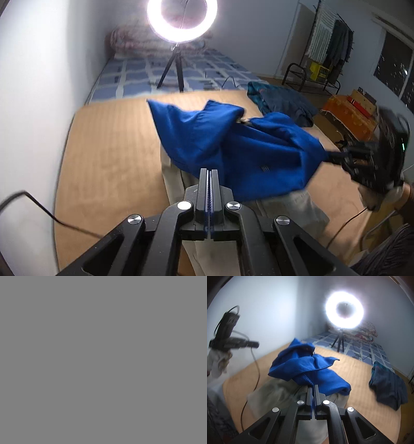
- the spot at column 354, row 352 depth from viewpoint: 63 centimetres
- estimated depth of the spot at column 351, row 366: 44 centimetres
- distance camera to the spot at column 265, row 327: 46 centimetres
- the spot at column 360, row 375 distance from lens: 38 centimetres
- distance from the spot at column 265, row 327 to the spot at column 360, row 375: 69 centimetres
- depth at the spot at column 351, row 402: 25 centimetres
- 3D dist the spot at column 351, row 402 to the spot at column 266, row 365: 47 centimetres
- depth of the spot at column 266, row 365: 42 centimetres
